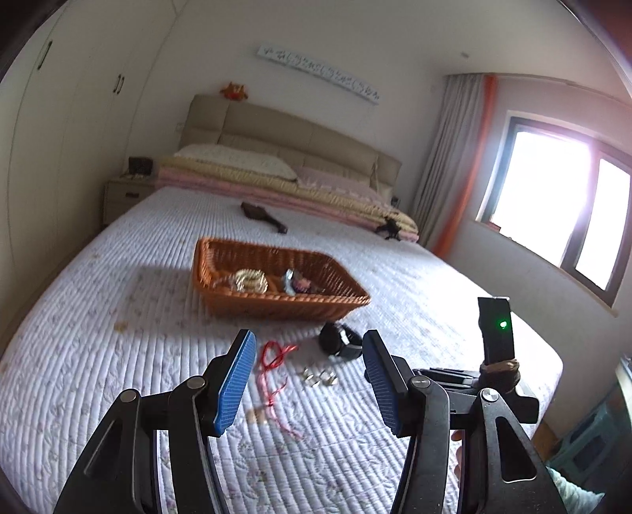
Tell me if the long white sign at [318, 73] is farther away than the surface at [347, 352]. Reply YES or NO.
YES
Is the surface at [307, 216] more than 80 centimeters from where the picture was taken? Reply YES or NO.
YES
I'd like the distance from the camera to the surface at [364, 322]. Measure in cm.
about 46.1 centimeters
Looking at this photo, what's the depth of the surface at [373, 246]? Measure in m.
about 1.124 meters
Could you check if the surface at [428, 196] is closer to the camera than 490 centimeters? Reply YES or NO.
YES
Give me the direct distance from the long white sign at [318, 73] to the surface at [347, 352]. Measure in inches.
about 82.7 inches
